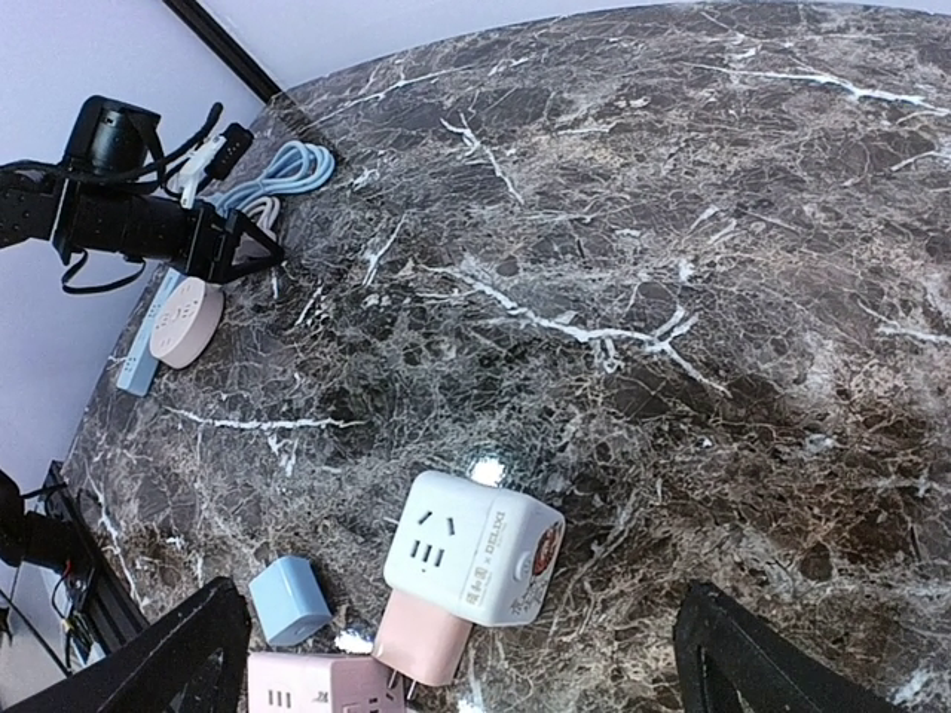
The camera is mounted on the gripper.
### If we moved the pink adapter @ 286,682 instead of the camera, which way sideways would it need to go to be horizontally centred in the photo?
right

### From the viewpoint of the camera, is the white plug @ 473,550 to the right or left of the pink adapter @ 286,682?
right

### To reach the pink adapter @ 286,682, which vertical direction in the picture must the white plug @ 473,550 travel?
down

### If the gripper travels 20cm the way it's pointing, do its fingertips stop short of the point level with the white plug @ 473,550? Reply YES or NO.
NO

